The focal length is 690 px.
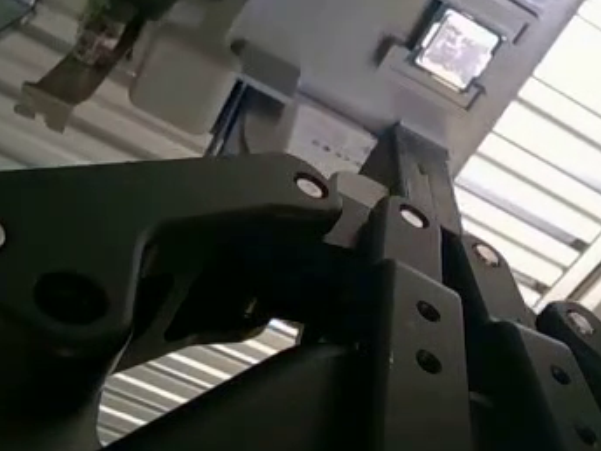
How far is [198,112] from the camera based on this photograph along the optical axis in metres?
0.232

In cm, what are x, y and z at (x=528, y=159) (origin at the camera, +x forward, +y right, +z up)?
(38.5, 13.1, 3.8)

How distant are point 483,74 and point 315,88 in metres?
0.089

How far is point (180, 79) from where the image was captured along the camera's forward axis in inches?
8.91

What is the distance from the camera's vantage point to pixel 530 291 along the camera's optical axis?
0.438 m

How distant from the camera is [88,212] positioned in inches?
3.35

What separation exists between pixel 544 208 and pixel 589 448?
1.139ft

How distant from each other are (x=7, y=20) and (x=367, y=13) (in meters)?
0.172

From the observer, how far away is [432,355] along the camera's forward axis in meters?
0.083

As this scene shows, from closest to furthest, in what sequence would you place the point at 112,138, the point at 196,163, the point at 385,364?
1. the point at 385,364
2. the point at 196,163
3. the point at 112,138

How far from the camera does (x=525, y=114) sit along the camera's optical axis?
0.369m

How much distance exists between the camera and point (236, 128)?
0.316m

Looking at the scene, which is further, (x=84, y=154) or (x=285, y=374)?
(x=84, y=154)

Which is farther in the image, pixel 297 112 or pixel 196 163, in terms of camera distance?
pixel 297 112

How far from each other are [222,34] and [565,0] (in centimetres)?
18.2

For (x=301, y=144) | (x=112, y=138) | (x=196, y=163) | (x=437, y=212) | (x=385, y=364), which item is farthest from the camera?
(x=112, y=138)

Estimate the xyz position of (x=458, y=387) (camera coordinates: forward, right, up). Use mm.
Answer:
(79, 18, -19)

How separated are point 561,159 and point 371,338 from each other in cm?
33.4

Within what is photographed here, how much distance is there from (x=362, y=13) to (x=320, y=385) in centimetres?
28.8

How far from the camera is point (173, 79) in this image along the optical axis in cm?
22.6

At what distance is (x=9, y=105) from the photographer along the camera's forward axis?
0.404 m

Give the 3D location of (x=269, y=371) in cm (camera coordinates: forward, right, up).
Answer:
(8.2, -0.3, -1.7)

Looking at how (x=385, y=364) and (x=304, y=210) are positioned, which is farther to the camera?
(x=304, y=210)
